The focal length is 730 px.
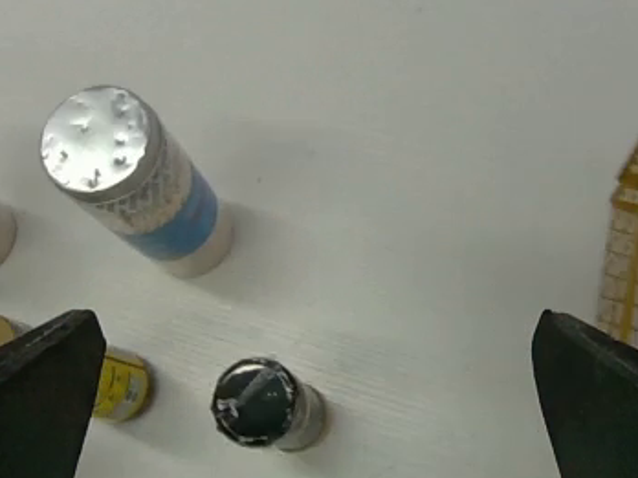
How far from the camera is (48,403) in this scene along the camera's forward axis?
4.84 inches

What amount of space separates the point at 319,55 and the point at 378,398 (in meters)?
0.24

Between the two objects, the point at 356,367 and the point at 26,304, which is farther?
the point at 26,304

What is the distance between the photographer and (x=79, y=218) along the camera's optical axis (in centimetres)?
49.2

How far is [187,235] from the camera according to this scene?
411 millimetres

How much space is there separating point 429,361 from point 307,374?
0.07 metres

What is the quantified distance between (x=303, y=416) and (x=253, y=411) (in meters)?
0.03

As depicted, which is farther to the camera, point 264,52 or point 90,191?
point 264,52

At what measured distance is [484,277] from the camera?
0.44 metres

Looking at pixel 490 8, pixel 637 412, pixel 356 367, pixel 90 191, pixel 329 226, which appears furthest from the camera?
pixel 490 8

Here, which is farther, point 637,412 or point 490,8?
point 490,8

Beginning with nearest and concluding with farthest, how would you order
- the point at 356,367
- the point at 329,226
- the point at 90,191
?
the point at 90,191 < the point at 356,367 < the point at 329,226

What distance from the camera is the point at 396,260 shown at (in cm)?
45.0

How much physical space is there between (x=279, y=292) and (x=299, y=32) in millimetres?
191

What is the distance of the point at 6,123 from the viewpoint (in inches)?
20.72

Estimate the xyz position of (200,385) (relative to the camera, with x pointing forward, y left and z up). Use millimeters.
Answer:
(444, 72, -90)

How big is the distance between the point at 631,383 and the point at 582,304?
343mm

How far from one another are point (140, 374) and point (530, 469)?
0.23 metres

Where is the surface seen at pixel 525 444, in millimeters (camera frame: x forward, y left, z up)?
(406, -115, -115)

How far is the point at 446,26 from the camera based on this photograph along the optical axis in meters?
0.50

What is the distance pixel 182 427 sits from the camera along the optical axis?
0.44m

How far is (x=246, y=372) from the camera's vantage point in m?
0.34

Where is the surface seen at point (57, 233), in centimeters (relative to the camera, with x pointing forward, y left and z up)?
(49.1, 17.8, 0.4)
